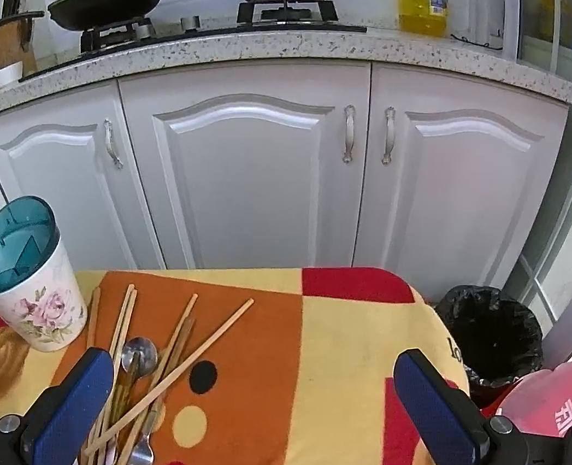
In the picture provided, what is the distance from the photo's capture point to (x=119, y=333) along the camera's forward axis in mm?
324

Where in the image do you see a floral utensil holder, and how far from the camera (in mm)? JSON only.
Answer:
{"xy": [34, 293], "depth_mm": 250}

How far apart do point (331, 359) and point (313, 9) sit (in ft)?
2.541

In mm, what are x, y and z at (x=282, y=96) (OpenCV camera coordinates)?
(-1, -228, 534)

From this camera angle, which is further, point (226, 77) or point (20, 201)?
point (226, 77)

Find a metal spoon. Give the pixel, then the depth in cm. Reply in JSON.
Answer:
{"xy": [145, 353], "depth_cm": 29.2}

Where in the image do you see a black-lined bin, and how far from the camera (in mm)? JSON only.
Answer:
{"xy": [493, 339], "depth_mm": 673}

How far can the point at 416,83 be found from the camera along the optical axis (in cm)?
50.1

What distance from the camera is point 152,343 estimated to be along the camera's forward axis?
0.986 feet

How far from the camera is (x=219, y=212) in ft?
2.246

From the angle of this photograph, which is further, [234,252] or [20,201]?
[234,252]

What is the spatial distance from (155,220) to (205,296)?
1.308ft

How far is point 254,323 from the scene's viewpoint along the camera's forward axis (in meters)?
0.345

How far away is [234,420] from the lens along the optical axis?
0.842 ft

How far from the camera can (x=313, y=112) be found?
0.549 meters

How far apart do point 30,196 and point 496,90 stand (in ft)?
2.379

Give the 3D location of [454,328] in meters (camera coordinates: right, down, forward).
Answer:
(0.396, 0.213, 0.690)

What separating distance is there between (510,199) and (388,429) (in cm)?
60.1

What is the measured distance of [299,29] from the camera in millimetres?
489

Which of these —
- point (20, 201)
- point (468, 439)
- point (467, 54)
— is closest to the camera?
point (468, 439)
